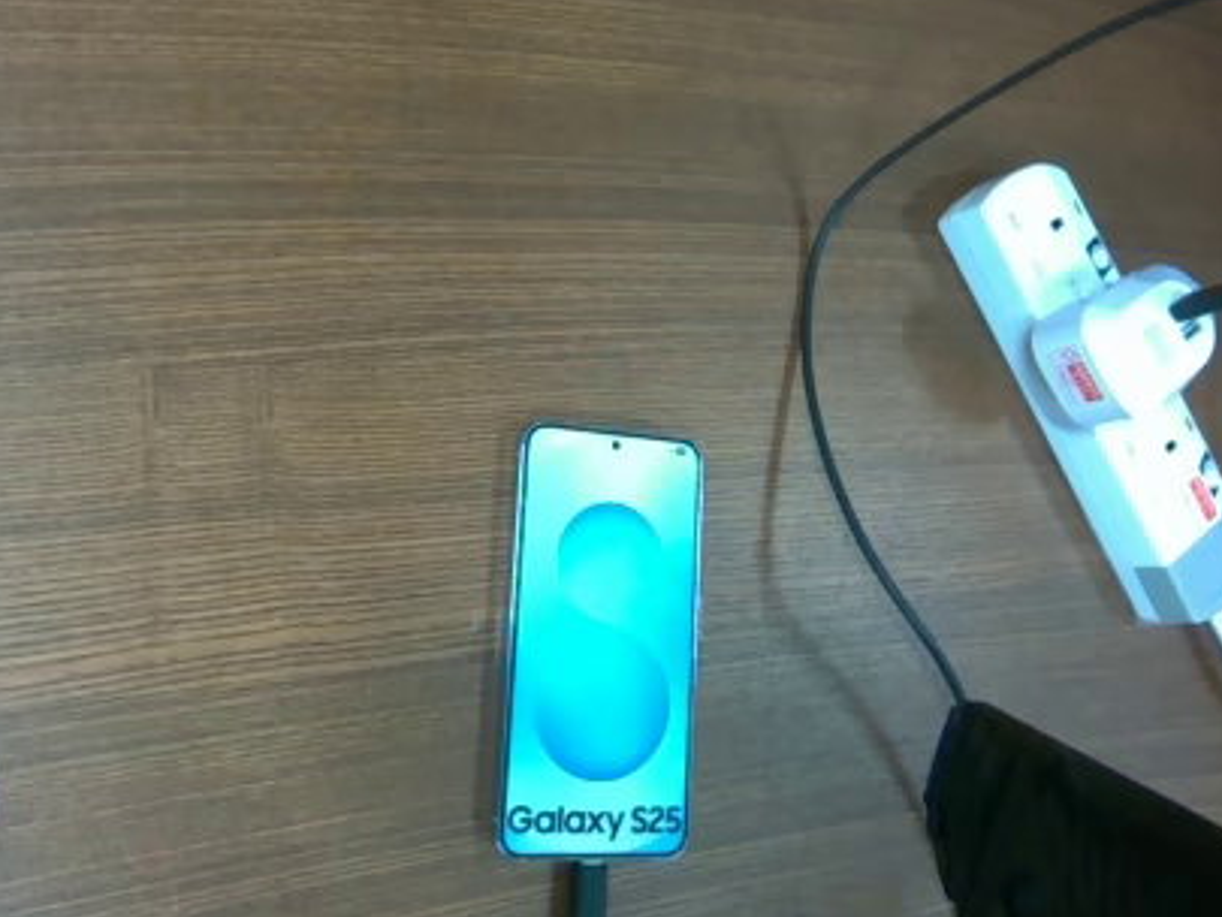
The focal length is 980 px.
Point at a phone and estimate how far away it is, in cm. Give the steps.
Location: (604, 604)
Endpoints: (590, 854), (614, 432)
Size in pixels = √((614 - 590)² + (854 - 432)²) = 423 px
True size ≈ 14.4 cm
Distance from the camera = focal length × true size / size in pixels = 980 × 14.4 / 423 = 33.4 cm
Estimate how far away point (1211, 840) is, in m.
0.065
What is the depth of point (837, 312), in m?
0.403
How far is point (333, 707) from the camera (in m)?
0.317
